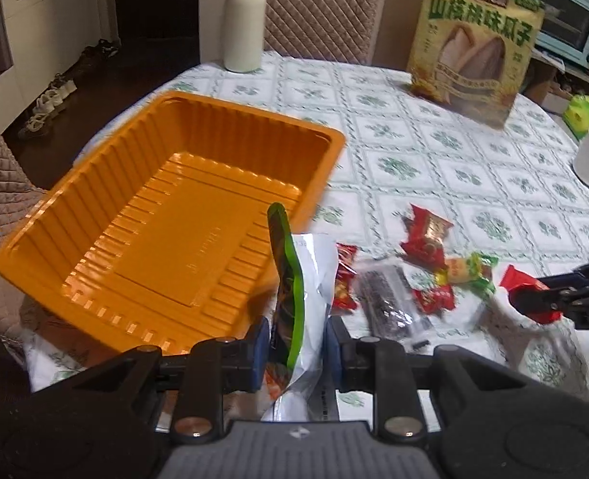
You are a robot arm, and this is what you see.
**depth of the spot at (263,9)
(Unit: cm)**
50.1

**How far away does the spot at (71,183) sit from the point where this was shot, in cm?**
26.7

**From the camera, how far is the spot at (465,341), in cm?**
27.3

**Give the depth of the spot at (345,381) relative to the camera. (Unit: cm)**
9.7

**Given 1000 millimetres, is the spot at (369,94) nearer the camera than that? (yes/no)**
Yes.

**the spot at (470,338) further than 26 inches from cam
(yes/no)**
No.

